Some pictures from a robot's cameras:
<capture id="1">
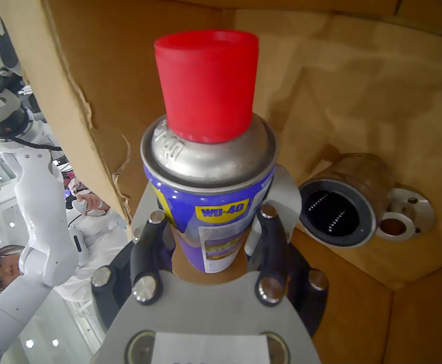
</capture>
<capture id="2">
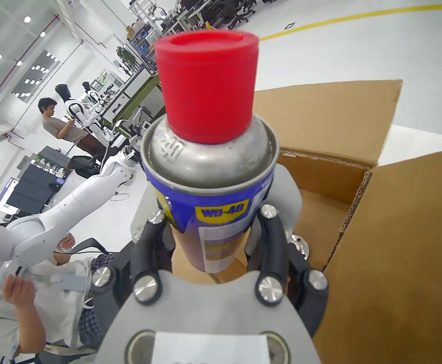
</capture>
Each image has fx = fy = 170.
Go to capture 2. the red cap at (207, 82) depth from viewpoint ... 4.7 cm.
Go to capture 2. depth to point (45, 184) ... 378.2 cm.
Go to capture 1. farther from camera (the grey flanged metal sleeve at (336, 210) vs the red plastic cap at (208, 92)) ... The grey flanged metal sleeve.
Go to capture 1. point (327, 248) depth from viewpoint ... 19.6 cm.
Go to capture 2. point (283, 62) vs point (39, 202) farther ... Point (39, 202).
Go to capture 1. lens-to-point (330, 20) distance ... 10.3 cm.
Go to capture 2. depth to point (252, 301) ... 5.5 cm.
